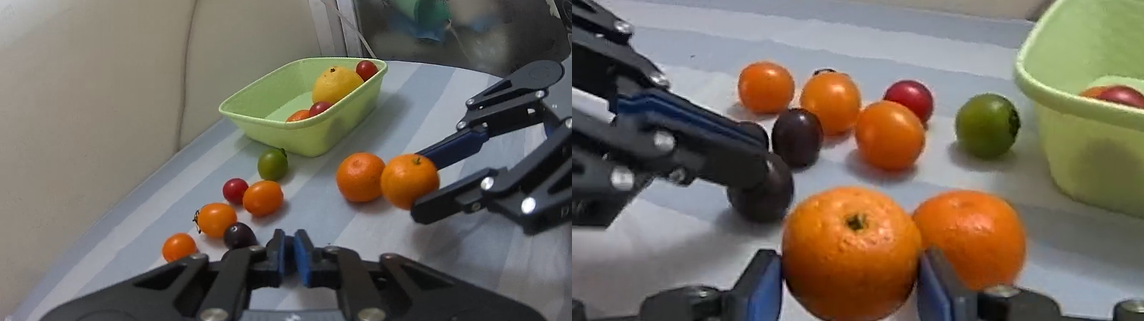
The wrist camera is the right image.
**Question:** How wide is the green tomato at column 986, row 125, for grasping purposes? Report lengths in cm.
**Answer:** 3.1 centimetres

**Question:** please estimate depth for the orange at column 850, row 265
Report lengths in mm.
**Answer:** 136 millimetres

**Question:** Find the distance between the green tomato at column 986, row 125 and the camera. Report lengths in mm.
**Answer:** 282 millimetres

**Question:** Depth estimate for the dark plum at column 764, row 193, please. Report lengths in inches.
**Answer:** 9.7 inches

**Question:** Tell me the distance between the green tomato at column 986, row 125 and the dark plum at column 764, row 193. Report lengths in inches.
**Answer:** 4.2 inches

